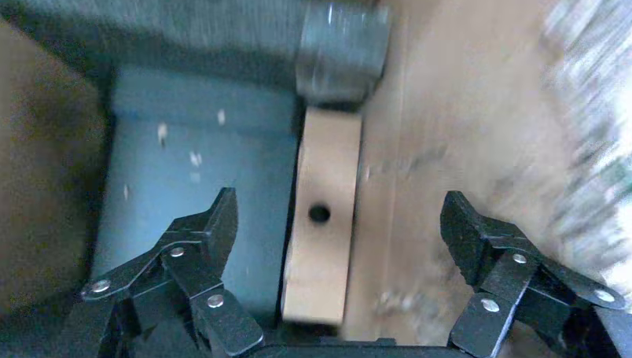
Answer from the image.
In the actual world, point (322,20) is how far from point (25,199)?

Approximately 10.6 in

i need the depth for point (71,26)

Approximately 9.3 in

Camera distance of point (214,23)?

Approximately 9.4 in

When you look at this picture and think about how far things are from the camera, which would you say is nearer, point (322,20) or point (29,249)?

Point (322,20)

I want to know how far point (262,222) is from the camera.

Approximately 12.9 in

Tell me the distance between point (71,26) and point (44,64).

Approximately 2.4 in

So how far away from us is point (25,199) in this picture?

Approximately 10.7 in

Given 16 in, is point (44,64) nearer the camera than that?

Yes

